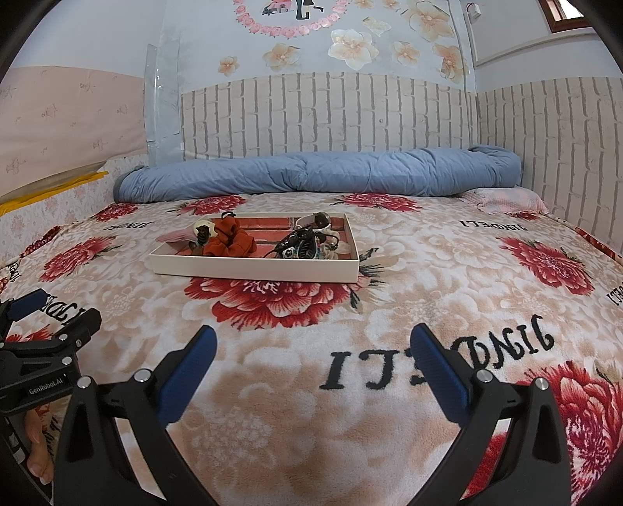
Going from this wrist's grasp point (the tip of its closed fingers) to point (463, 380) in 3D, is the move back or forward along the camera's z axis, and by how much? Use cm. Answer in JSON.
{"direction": "back", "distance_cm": 7.1}

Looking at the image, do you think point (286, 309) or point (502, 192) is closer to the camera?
point (286, 309)

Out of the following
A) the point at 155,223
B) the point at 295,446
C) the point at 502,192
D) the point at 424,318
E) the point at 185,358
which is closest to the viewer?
the point at 185,358

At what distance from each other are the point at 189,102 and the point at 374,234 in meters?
1.388

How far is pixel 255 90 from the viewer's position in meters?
1.084

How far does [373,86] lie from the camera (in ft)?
3.432

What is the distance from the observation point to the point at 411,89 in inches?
40.58

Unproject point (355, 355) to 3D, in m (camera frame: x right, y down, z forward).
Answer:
(0.040, 0.093, 0.206)

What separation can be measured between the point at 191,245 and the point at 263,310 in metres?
0.225

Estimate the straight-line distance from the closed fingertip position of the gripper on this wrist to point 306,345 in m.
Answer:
0.106

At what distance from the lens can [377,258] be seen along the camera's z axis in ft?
1.286

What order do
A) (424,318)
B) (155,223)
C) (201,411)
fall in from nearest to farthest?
1. (201,411)
2. (424,318)
3. (155,223)

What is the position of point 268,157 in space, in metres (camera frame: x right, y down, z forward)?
(-0.184, -0.408, 0.931)

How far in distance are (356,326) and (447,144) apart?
138.4 centimetres

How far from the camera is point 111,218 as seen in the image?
0.747 metres

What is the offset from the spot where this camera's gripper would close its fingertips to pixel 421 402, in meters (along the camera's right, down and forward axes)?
(0.084, 0.078, 0.018)

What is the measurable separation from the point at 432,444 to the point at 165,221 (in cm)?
77.3

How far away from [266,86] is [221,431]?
4.700 ft

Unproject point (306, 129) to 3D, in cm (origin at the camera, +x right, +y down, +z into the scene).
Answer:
(-3.1, -68.3, 118.0)

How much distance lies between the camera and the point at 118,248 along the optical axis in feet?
1.434

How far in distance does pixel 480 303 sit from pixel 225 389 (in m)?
0.306

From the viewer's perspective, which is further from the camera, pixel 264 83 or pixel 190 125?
pixel 190 125

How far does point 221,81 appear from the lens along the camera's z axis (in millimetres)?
1050

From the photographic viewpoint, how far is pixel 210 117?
3.762 feet

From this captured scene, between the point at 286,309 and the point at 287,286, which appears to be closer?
the point at 286,309

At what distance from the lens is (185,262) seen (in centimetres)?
32.2

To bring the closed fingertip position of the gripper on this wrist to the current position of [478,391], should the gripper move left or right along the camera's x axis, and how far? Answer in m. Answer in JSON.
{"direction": "right", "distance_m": 0.050}
